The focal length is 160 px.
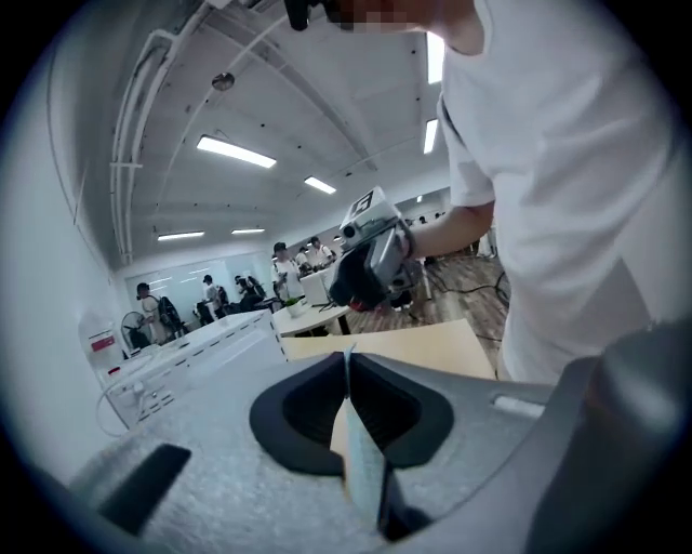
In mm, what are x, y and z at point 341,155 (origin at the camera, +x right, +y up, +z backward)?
(-138, 3160, -3788)

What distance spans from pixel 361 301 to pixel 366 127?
3.97 metres

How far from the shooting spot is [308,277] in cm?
140.1

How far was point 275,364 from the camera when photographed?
43.0 cm

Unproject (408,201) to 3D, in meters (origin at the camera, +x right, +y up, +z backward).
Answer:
(1.971, 2.294, -4.771)

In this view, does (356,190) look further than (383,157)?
Yes

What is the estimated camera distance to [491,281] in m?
2.37

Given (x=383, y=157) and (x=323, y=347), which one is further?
(x=383, y=157)

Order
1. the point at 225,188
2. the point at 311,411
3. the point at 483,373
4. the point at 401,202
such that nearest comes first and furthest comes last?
the point at 311,411 → the point at 483,373 → the point at 225,188 → the point at 401,202

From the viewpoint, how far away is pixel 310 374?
7.1 centimetres

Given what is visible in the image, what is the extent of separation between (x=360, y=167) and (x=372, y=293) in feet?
17.62

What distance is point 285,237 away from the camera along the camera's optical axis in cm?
593.3

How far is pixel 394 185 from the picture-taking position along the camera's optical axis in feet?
15.13

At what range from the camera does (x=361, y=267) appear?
225 mm

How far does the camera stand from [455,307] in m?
2.11

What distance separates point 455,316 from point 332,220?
4714mm

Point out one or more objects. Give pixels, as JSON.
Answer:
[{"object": "pouch", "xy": [363, 465]}]

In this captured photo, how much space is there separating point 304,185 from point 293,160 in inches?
54.80
